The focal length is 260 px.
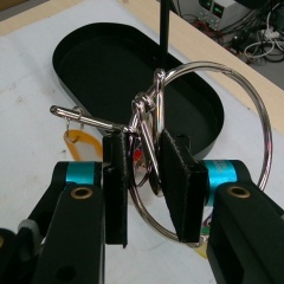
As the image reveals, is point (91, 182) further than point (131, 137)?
No

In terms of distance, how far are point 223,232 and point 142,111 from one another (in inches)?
2.44

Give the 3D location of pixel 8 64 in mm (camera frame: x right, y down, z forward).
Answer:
(-237, -138, 435)

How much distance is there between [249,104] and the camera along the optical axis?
1.313ft

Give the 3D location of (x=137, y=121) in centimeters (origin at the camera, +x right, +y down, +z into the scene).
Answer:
(-0.2, -0.9, 11.4)

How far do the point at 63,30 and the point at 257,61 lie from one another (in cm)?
119.8

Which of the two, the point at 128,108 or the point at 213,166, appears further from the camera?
the point at 128,108

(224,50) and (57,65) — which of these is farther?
(224,50)

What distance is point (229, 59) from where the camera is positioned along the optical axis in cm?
45.3

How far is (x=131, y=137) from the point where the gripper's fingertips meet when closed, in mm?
9

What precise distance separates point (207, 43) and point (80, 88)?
0.807 feet

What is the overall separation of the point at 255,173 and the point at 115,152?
0.279 m

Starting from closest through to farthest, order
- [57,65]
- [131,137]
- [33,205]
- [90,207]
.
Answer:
[90,207], [131,137], [33,205], [57,65]

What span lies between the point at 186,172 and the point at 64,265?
4.5cm

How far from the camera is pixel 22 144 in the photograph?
0.347m

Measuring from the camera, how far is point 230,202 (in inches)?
2.61

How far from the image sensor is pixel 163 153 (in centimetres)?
10.5

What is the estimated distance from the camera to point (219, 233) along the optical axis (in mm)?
72

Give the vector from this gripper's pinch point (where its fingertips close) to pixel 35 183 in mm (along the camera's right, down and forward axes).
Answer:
(-133, 47, 203)

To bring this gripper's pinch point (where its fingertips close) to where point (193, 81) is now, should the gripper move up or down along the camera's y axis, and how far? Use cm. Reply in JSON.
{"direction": "up", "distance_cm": 9.4}

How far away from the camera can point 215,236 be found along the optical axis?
0.244 feet

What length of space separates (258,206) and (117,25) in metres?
0.432

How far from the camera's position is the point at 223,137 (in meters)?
0.351

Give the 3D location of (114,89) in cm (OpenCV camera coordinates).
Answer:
(-4.4, -8.1, 39.5)

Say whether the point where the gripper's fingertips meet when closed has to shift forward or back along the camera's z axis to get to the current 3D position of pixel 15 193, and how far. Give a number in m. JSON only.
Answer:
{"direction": "forward", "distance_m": 0.197}

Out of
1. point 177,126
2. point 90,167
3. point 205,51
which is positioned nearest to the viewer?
point 90,167

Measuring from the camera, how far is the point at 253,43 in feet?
4.800
